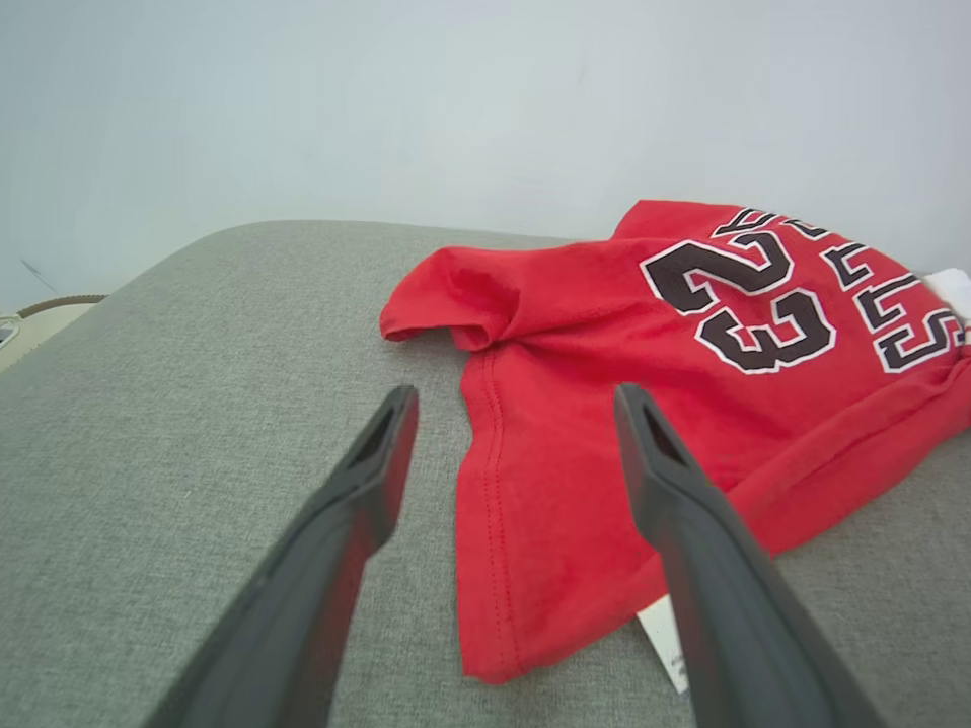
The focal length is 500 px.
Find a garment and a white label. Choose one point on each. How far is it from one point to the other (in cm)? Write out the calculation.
Garment: at (806, 358), depth ≈ 23.8 cm
White label: at (657, 620), depth ≈ 15.6 cm
Gap in the image plane ≈ 12.8 cm
Depth gap = 23.8 − 15.6 = 8.2 cm
Distance = √(gap in the image plane² + depth gap²) = √(12.8² + 8.2²) = 15.2 cm
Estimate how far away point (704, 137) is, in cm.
55.1
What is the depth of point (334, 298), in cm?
31.3
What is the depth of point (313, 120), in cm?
55.3
